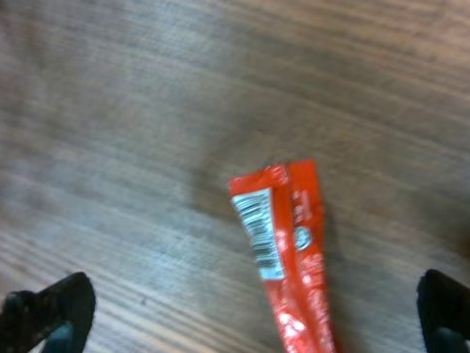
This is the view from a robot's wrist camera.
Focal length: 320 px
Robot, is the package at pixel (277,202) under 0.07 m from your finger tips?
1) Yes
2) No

1

